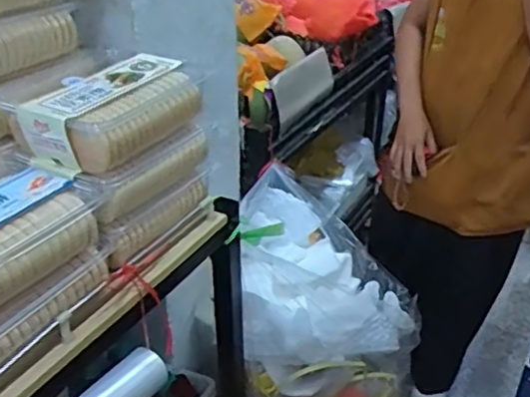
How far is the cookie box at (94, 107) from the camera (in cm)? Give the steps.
Opposite edges: (32, 154), (193, 83)
True span: about 25.7 cm
Span in pixels = sqrt((193 - 32)^2 + (154 - 83)^2) = 176 px
Focal length: about 620 px
Depth = focal length * true span / span in pixels = 620 * 25.7 / 176 = 90.5 cm
